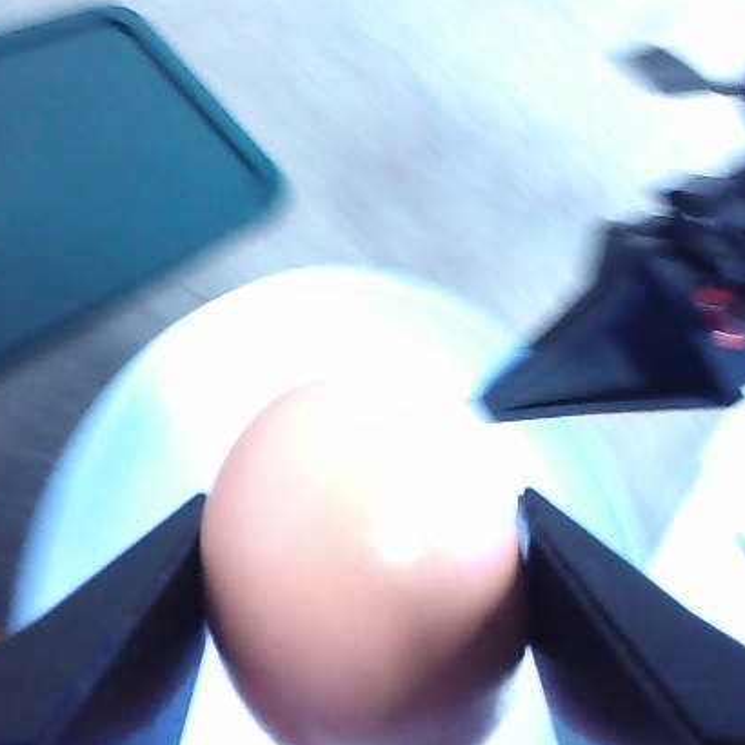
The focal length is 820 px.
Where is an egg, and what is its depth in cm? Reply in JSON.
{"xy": [360, 542], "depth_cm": 9.6}
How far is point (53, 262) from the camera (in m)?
0.38
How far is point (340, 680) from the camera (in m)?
0.09
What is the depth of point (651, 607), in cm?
8.9
